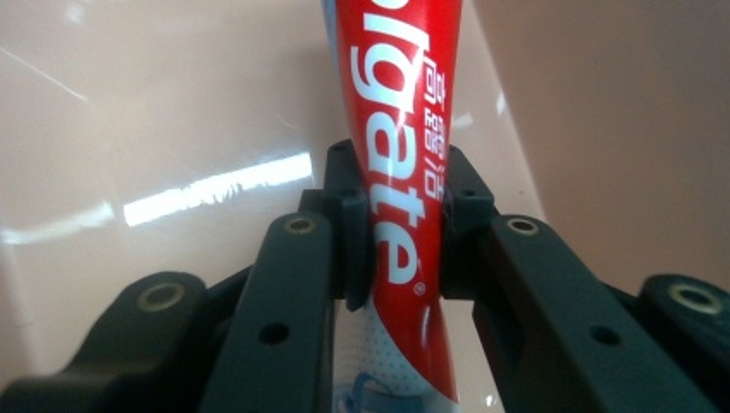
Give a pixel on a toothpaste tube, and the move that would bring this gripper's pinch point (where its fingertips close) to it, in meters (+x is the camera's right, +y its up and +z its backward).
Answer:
(396, 162), offset (-0.003, 0.012, 0.027)

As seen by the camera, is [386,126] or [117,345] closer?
[117,345]

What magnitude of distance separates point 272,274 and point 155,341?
0.020 metres

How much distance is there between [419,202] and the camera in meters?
0.086

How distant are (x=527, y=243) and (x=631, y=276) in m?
0.123

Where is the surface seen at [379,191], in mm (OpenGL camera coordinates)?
(3, 3, -87)

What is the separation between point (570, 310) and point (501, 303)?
22mm

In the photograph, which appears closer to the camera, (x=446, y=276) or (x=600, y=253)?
(x=446, y=276)

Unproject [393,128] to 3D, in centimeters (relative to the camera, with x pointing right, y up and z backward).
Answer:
(0.6, 1.8, -8.4)

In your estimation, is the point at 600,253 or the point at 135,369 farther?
the point at 600,253

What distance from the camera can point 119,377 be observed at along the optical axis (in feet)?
0.146

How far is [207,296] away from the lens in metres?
0.066

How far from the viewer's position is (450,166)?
10.1 cm

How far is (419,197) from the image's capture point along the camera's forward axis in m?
0.086

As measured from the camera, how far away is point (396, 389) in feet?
0.292

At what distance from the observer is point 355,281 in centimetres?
8.9

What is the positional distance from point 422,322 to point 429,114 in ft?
0.160

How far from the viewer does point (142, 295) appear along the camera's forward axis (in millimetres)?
62
